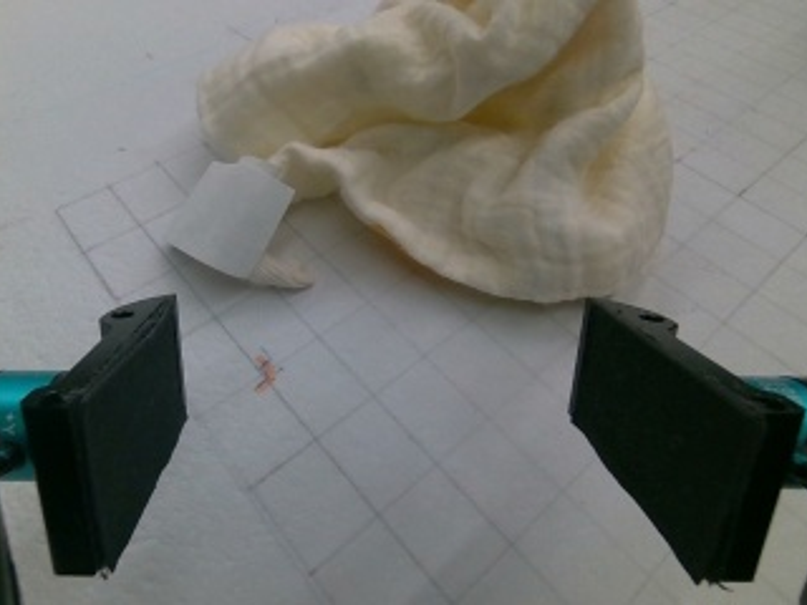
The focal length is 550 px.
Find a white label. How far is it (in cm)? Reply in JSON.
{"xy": [233, 220], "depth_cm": 16.7}
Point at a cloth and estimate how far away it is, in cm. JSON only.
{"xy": [472, 139], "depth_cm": 16.9}
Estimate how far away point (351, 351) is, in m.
0.155
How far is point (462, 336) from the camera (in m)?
0.159
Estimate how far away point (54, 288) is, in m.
0.166
